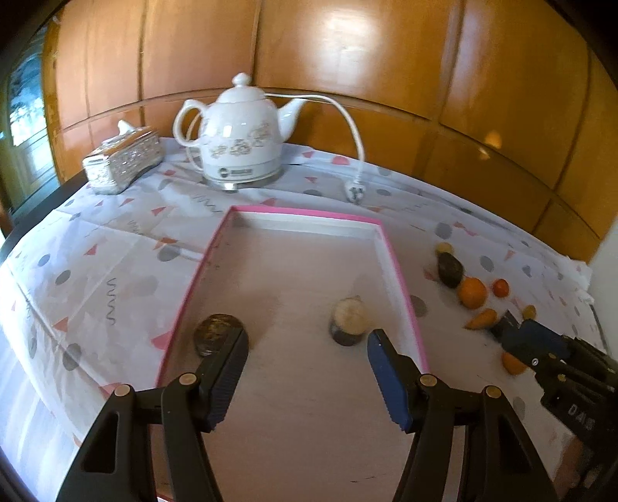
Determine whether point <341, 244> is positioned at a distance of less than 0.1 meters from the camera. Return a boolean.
False

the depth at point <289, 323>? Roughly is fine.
The camera is 0.20 meters from point <289, 323>.

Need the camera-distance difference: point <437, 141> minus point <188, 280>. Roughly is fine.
That's about 0.16 meters.

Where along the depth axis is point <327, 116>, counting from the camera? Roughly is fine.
Point <327, 116> sits about 0.41 meters away.

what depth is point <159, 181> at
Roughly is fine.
Roughly 0.37 meters.

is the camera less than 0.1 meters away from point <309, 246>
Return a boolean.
False

